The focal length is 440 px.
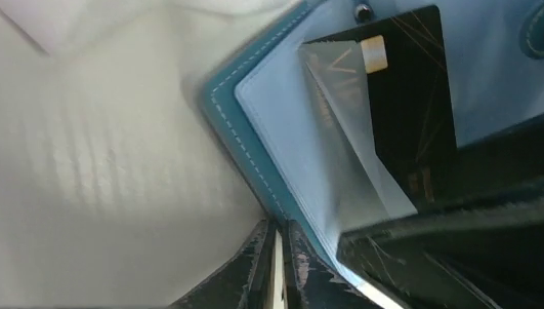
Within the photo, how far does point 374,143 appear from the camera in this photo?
0.518 ft

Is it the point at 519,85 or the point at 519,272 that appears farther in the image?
the point at 519,85

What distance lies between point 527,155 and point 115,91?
5.43 inches

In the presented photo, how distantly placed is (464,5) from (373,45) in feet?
0.11

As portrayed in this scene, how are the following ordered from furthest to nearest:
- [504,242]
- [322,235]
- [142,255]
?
[322,235] → [142,255] → [504,242]

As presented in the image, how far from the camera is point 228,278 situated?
9.2 cm

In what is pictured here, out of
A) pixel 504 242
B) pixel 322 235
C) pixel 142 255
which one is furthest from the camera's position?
pixel 322 235

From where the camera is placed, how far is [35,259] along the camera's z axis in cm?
10.8

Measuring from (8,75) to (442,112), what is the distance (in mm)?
134

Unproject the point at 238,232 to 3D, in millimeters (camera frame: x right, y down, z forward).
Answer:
(-11, 26, 144)

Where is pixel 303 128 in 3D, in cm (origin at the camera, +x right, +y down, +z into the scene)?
(1.0, -0.8, 14.6)

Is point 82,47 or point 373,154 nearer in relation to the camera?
point 82,47

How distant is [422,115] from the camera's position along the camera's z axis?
157 millimetres

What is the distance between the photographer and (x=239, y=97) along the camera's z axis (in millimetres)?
129

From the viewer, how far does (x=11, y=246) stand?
0.10 metres

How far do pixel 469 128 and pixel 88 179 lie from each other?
5.13 inches

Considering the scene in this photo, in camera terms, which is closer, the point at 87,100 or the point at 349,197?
the point at 87,100

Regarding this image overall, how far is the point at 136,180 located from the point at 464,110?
11.6 cm

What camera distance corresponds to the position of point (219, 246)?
5.52 inches

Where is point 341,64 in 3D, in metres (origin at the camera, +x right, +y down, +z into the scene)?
(0.023, -0.030, 0.147)

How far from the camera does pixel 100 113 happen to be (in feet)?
0.39

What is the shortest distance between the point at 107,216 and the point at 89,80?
3.6 centimetres

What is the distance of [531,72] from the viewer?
0.505ft
